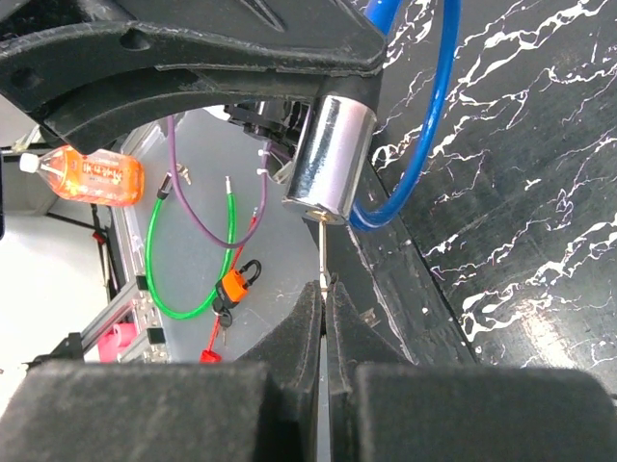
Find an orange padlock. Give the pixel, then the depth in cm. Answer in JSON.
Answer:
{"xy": [233, 283], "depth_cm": 62.7}

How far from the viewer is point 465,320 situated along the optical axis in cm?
41.5

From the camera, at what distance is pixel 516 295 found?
15.18 inches

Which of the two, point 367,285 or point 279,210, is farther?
point 279,210

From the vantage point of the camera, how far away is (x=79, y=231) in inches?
101.35

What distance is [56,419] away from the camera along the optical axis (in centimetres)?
3.2

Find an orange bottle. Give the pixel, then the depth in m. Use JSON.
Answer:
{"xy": [95, 173], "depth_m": 0.796}

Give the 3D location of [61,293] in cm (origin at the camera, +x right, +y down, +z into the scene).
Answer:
(-137.0, 34.6, 237.4)

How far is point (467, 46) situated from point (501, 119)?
0.097 metres

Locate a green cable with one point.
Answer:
(149, 250)

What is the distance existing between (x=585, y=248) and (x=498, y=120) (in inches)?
5.94

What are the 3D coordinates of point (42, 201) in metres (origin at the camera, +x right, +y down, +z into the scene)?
(-1.416, -0.157, 2.294)

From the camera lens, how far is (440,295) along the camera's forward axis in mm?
438

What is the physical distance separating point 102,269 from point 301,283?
2383mm

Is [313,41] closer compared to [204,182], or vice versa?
[313,41]

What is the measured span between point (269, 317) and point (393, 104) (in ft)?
1.088

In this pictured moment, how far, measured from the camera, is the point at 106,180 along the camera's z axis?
31.94 inches

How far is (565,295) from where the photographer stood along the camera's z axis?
35.8 cm

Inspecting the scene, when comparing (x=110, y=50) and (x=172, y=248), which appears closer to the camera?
(x=110, y=50)

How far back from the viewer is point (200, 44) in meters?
0.132

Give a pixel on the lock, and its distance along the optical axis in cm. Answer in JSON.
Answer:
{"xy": [330, 159], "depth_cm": 13.9}

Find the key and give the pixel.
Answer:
[323, 252]
